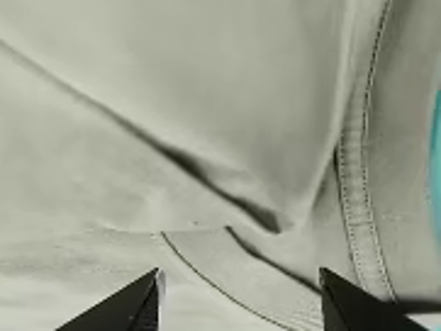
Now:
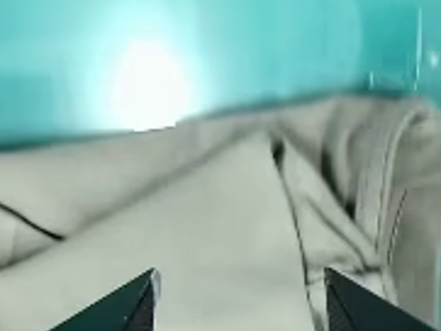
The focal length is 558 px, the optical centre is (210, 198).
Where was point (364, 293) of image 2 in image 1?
on the gripper
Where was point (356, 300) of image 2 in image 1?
on the gripper
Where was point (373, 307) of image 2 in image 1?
on the gripper
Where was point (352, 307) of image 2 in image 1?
on the gripper
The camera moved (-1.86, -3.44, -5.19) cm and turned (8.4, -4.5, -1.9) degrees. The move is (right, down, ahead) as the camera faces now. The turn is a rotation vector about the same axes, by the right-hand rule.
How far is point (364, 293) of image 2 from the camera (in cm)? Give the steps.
In image 1: it moves with the camera, so can't triangulate
Depth ≈ 14.6 cm
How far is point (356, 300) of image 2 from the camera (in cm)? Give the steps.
In image 1: it moves with the camera, so can't triangulate
Depth ≈ 14.2 cm
